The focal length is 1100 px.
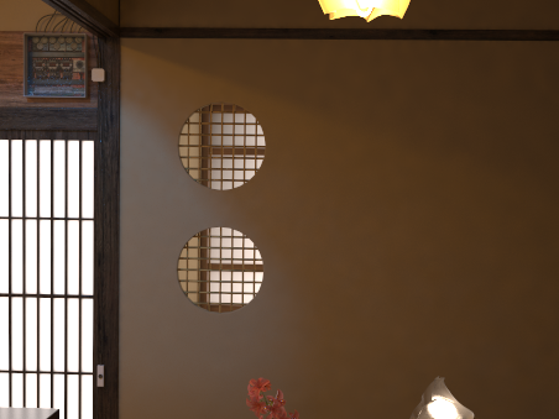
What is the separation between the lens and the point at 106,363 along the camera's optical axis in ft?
17.4

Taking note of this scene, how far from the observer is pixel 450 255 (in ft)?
17.2

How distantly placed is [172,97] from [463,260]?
159 centimetres

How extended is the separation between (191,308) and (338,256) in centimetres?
76

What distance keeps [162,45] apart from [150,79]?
0.17 meters

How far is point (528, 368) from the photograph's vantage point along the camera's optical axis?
5230mm

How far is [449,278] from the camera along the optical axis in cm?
524

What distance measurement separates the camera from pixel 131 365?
5315 millimetres

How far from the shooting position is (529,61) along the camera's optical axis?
520cm

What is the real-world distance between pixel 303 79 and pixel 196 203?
782mm

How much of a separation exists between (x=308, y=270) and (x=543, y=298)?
1.13 meters

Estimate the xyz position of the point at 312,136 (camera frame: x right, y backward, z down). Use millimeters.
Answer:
(156, -5256, -346)

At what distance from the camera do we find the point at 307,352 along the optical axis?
5.27 m

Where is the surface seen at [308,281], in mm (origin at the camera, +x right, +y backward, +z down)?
(140, -5268, 346)

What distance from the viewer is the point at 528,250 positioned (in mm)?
5219

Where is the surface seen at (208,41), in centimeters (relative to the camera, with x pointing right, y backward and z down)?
(-34, -527, -80)

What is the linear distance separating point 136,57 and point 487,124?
1700mm

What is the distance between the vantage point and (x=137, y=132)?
529 centimetres
